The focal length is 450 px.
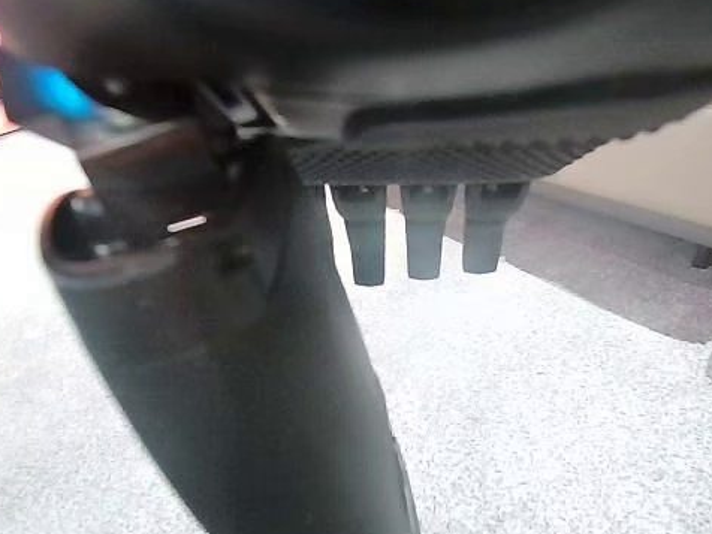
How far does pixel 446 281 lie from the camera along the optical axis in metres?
0.703

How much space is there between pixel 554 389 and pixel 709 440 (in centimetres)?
14.9

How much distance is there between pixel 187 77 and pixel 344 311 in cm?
3.6

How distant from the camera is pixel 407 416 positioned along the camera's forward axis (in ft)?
1.649

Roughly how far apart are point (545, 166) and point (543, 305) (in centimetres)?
58.8

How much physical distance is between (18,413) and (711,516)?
85.9 centimetres

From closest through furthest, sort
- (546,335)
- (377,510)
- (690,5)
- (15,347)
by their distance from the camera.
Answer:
(690,5) < (377,510) < (546,335) < (15,347)

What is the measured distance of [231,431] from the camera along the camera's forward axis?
0.060 metres

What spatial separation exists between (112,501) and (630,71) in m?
0.610

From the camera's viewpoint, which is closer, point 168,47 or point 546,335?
point 168,47

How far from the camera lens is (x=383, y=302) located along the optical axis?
0.698m

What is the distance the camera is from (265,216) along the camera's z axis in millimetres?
56

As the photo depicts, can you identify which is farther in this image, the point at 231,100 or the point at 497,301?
the point at 497,301

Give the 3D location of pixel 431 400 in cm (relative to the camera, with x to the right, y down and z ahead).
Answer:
(9.0, 15.8, 51.5)

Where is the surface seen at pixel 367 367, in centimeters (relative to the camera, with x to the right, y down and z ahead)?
(0.2, 1.6, 7.2)

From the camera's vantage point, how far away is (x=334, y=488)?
0.066 meters

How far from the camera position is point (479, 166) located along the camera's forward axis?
73mm

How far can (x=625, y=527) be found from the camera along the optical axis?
1.155 ft

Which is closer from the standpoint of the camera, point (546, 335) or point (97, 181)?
point (97, 181)

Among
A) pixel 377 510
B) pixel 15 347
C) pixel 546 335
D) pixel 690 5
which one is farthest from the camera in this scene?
pixel 15 347

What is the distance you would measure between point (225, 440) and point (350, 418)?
0.018m

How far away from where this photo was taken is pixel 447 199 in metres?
0.110

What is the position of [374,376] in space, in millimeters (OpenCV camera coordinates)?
(3, 19, 75)
